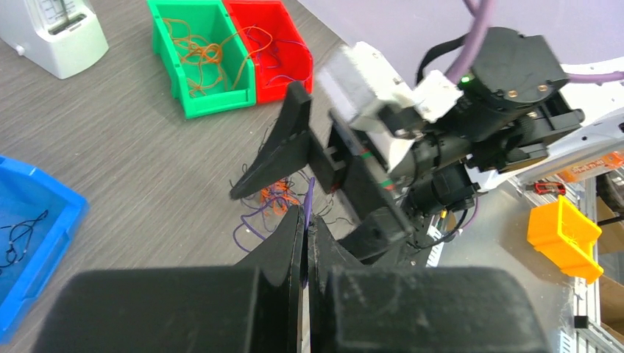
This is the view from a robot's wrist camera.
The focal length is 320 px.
sensor-to-point (399, 109) distance: 0.161 m
3D dist point (399, 109) to point (527, 143): 0.165 m
distance between point (159, 56) and point (534, 271): 0.896 m
